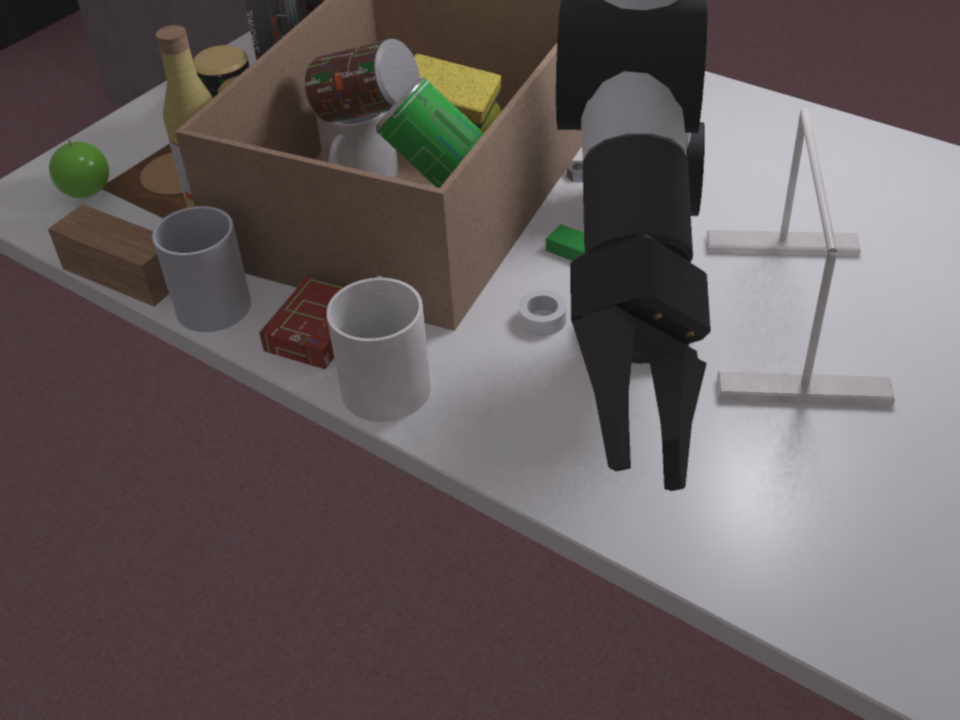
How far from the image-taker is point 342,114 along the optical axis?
1.27m

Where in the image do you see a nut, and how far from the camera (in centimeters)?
(575, 171), 134.9 centimeters

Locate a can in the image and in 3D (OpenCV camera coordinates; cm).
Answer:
(359, 80), at (-12.8, -29.6, 122.2)

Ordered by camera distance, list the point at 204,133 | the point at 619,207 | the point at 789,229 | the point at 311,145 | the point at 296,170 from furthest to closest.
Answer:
the point at 311,145
the point at 789,229
the point at 204,133
the point at 296,170
the point at 619,207

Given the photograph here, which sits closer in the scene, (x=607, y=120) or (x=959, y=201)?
(x=607, y=120)

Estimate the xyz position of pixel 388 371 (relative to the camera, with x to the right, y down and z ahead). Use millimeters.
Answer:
(-83, 10, 1046)

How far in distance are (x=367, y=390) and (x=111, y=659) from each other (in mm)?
974

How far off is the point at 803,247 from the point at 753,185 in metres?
0.14

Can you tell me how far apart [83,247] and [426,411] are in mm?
428

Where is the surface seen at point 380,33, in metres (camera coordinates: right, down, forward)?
(-0.126, -0.415, 1.468)

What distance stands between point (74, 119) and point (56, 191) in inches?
67.43

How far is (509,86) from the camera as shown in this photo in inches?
56.59

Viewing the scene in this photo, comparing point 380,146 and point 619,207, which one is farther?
point 380,146

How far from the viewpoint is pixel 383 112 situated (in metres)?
1.26

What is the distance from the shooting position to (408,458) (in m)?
1.06

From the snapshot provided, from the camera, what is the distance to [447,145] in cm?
115.6

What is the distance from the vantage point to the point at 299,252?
3.936 feet

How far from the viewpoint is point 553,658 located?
1.76m

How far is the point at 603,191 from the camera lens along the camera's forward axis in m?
0.68
